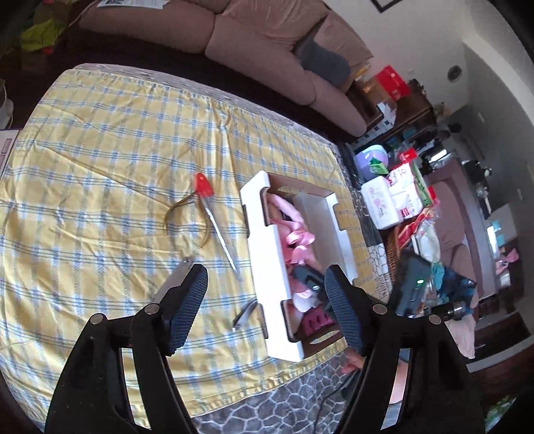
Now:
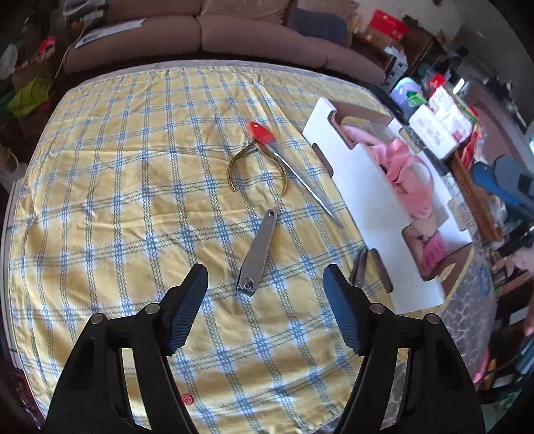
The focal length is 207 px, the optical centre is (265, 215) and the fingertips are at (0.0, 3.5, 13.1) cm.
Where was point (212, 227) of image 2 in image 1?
[143, 259]
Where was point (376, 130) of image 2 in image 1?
[307, 203]
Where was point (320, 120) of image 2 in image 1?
[253, 190]
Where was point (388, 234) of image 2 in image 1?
[272, 299]
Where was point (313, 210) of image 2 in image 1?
[220, 263]
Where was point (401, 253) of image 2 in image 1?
[277, 316]
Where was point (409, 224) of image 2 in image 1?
[288, 299]
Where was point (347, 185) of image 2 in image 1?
[255, 250]
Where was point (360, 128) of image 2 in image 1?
[292, 199]
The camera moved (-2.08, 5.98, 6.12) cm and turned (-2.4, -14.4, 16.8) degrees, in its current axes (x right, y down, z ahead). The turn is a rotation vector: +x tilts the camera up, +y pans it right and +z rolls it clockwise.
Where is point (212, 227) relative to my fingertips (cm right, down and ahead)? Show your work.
In image 1: (143, 259)
Lens distortion: too large to triangulate
Depth ≈ 16.1 cm
Right of the camera = (x − centre x) × depth ÷ focal length = (212 − 265) × 16.1 ÷ 207 = -4.1 cm
Down from the camera = (y − centre y) × depth ÷ focal length = (227 − 215) × 16.1 ÷ 207 = 0.9 cm
From the fingertips = (right, down, depth) − fingertips = (-4.1, 0.9, 16.1) − (0.0, 3.5, 13.1) = (-4.1, -2.6, 3.0) cm
Between the fingers? no
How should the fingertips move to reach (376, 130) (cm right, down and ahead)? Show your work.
In image 1: (307, 203)
Lens distortion: too large to triangulate
Depth ≈ 25.9 cm
Right of the camera ≈ 16.8 cm
Down from the camera ≈ -12.8 cm
From the fingertips = (right, down, depth) − fingertips = (16.8, -12.8, 25.9) − (0.0, 3.5, 13.1) = (16.8, -16.3, 12.8) cm
Between the fingers? no
